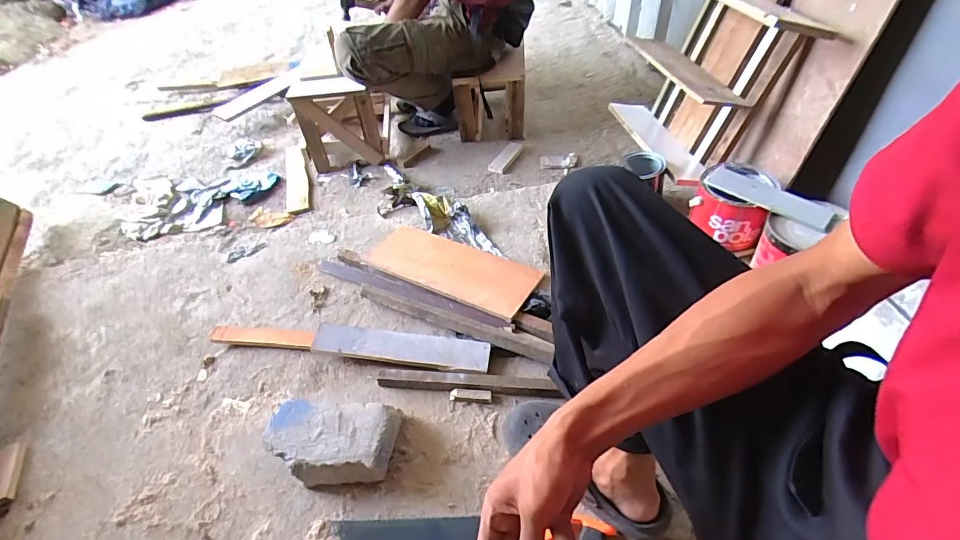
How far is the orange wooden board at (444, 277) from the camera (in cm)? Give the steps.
Edges: (382, 240), (527, 298)
True size ~ 36.6 cm
Size in pixels = sqrt((527 - 382)**2 + (298 - 240)**2) = 156 px
Focal length ~ 440 px
Depth = focal length * true size / size in pixels = 440 * 36.6 / 156 = 103.2 cm
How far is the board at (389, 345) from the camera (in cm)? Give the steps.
Edges: (314, 336), (490, 359)
True size ~ 35.1 cm
Size in pixels = sqrt((490 - 314)**2 + (359 - 336)**2) = 177 px
Depth = focal length * true size / size in pixels = 440 * 35.1 / 177 = 87.3 cm
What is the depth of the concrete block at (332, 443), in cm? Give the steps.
Edges: (262, 439), (395, 444)
True size ~ 22.8 cm
Size in pixels = sqrt((395 - 262)**2 + (444 - 439)**2) = 133 px
Depth = focal length * true size / size in pixels = 440 * 22.8 / 133 = 75.4 cm
